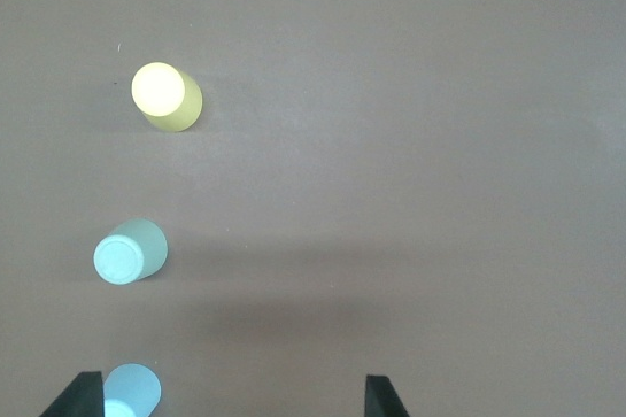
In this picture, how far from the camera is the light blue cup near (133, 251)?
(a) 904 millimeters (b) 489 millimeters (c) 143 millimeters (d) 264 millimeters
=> (b)
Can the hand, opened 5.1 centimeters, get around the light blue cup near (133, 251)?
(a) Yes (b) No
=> (b)
